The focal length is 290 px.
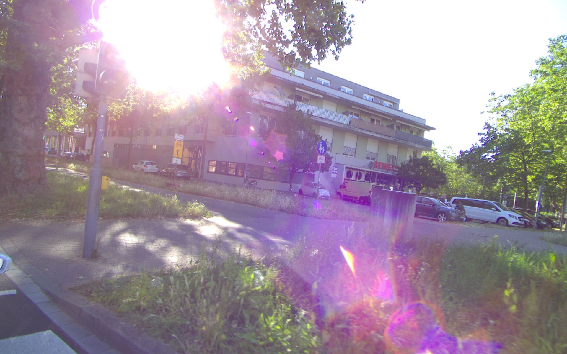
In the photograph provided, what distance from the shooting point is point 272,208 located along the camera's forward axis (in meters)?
12.4

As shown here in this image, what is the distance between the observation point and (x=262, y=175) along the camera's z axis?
30.7 m

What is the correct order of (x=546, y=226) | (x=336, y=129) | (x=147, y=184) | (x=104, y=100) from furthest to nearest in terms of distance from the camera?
(x=336, y=129)
(x=546, y=226)
(x=147, y=184)
(x=104, y=100)

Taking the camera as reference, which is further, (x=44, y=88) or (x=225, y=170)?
(x=225, y=170)

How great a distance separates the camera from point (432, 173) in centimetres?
3521

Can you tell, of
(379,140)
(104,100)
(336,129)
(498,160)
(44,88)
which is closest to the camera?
(104,100)

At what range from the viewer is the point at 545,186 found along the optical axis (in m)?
25.2

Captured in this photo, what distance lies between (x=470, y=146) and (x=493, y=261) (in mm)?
30001

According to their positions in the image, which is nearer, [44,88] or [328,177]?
[44,88]

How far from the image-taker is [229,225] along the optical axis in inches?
312

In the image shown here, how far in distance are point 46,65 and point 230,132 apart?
24554 millimetres

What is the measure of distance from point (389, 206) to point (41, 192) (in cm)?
900

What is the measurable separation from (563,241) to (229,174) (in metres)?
26.1

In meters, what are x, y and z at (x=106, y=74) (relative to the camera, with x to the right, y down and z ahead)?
(-2.54, -1.51, 4.16)

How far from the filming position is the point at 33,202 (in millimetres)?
7028

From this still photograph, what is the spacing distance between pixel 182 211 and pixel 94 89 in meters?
5.01

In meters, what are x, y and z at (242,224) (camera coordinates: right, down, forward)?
(-1.19, 1.08, 8.20)

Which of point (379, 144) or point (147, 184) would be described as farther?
point (379, 144)

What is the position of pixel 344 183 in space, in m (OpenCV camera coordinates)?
(6.48, -0.16, 31.46)

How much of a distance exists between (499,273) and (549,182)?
95.2ft

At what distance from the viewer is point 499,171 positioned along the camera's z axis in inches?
1058

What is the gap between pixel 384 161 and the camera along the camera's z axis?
3906cm

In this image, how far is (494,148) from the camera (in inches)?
1176
